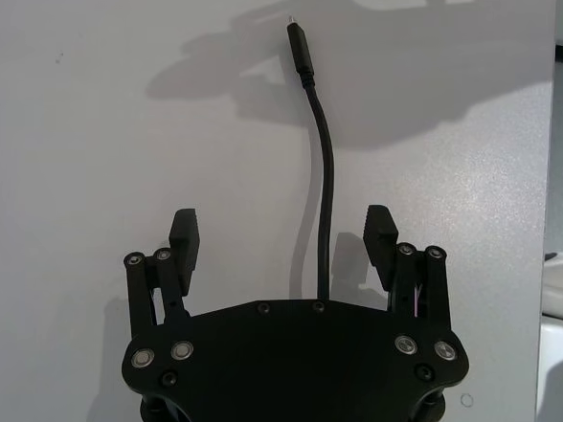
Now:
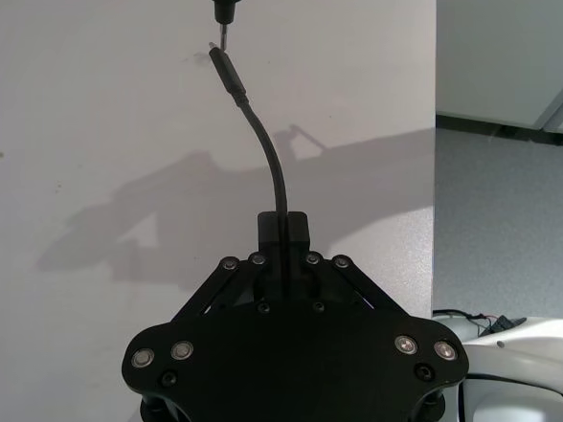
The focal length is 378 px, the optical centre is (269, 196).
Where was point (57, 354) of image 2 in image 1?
[68, 252]
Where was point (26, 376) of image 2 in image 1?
[32, 275]
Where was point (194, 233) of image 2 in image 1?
[233, 116]
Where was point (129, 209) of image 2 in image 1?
[150, 83]
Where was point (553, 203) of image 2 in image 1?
out of view
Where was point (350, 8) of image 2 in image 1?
out of view
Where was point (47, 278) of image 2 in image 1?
[51, 164]
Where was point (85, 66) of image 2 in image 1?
out of view
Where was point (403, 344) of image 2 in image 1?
on the gripper
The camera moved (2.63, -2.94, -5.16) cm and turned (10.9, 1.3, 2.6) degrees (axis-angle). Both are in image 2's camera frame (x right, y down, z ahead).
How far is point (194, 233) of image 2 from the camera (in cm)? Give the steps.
Match in image 1: (233, 116)
Lens distortion: small
Corrected for the turn = (233, 116) rotated by (-10.9, -1.3, -2.6) degrees = (223, 191)
Shift in y = 191 - 233 = -42 px
Pixels from centre = 191 - 196 = -5 px
Depth = (focal length * move down - pixels from centre * move ahead) / shift = (378 * (-2.94) - (-5) * (-5.16)) / (-42) = (-1111.32 - 25.8) / (-42) = -1137.12 / (-42) = 27.1 cm
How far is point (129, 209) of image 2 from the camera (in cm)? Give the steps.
Match in image 1: (150, 83)
Lens distortion: small
Corrected for the turn = (150, 83) rotated by (-10.9, -1.3, -2.6) degrees = (142, 163)
Shift in y = 163 - 209 = -46 px
Pixels from centre = 163 - 196 = -33 px
Depth = (focal length * move down - pixels from centre * move ahead) / shift = (378 * (-2.94) - (-33) * (-5.16)) / (-46) = (-1111.32 - 170.28) / (-46) = -1281.6 / (-46) = 27.9 cm
